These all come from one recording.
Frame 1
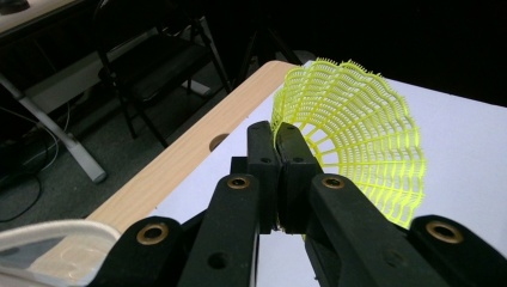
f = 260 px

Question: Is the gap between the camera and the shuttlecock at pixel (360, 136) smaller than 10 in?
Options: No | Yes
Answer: Yes

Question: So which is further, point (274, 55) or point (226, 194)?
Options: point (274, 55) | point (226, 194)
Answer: point (274, 55)

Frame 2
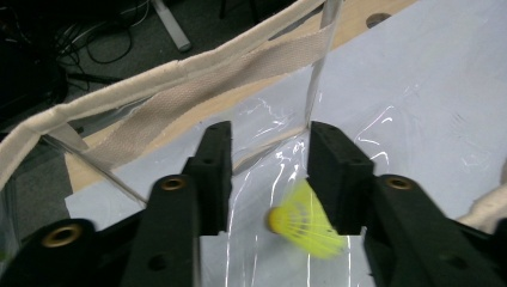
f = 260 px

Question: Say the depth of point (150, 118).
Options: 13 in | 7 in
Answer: 7 in

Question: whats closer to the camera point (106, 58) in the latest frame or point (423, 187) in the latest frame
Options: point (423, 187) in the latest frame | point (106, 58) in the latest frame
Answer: point (423, 187) in the latest frame

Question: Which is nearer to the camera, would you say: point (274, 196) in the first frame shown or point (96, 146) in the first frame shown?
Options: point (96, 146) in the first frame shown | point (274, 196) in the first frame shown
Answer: point (274, 196) in the first frame shown

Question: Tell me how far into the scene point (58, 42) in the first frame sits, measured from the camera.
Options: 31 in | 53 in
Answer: 53 in

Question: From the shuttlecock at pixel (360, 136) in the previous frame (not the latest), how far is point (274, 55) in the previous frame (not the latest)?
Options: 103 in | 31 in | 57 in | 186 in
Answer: 57 in

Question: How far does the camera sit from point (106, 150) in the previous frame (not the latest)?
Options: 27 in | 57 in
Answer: 57 in

